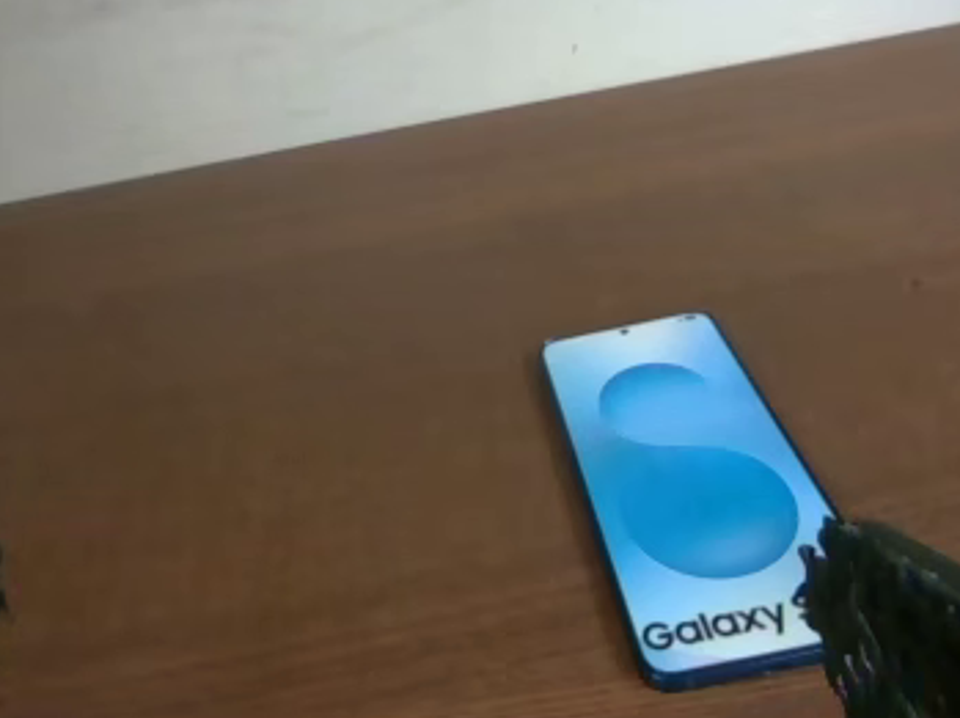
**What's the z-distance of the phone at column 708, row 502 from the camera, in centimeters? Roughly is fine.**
Around 30 centimeters.

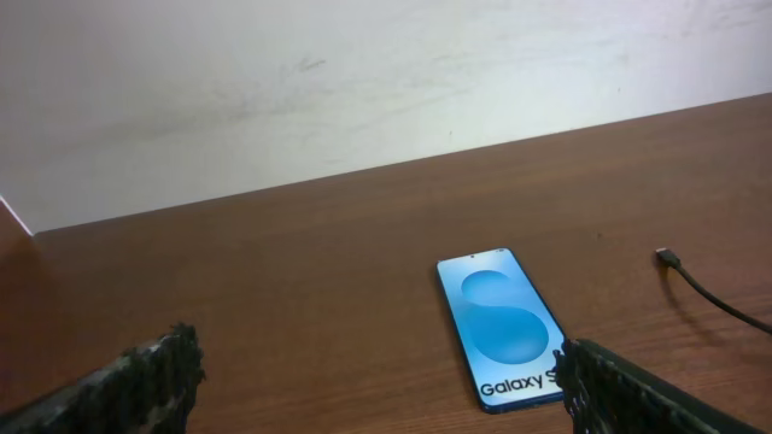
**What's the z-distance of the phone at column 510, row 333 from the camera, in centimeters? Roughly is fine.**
Around 30 centimeters.

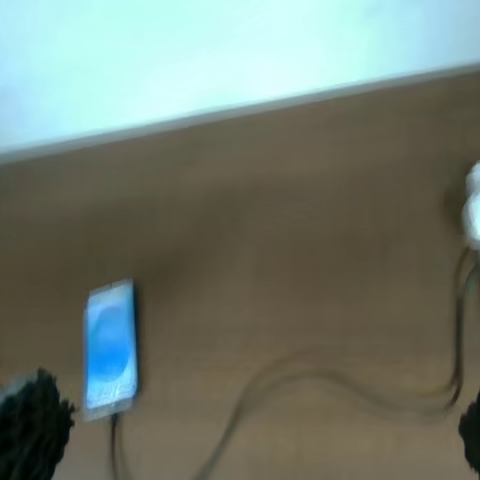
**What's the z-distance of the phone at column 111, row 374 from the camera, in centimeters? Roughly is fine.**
Around 55 centimeters.

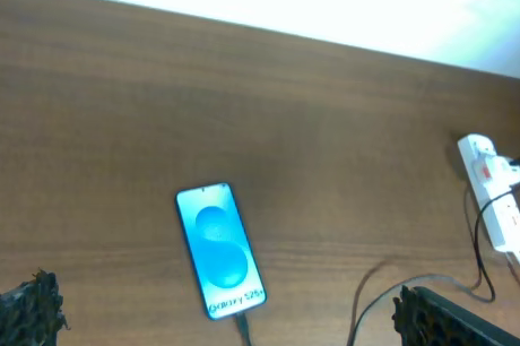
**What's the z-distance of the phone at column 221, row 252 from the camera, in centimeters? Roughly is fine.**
Around 45 centimeters.

